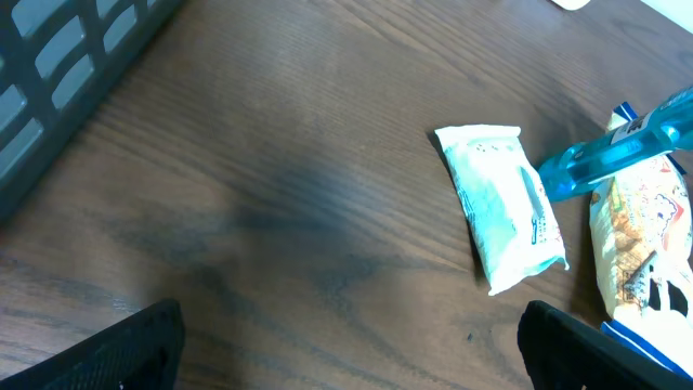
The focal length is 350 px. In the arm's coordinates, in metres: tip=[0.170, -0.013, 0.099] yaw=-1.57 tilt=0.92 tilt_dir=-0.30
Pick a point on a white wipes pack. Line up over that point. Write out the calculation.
White wipes pack: pixel (504, 199)
Where the gripper would land: (272, 332)
Error right in the image ≈ 0.140 m
Error up in the image ≈ 0.085 m
Image right, in the arm's axes = (cos(yaw), sin(yaw)) = (cos(-1.57), sin(-1.57)) = (0.001, -1.000)
Image up, in the arm's axes = (-sin(yaw), cos(yaw)) = (1.000, 0.001)
Move = error right · image right + error up · image up = 0.140 · (0.001, -1.000) + 0.085 · (1.000, 0.001) = (0.085, -0.140) m
Goal = tip + move = (0.170, -0.013) + (0.085, -0.140) = (0.255, -0.153) m
Length of the move = √(0.085² + (-0.140)²) = 0.164 m
Already lined up (within 0.02 m)? 0.164 ≥ 0.02, so no
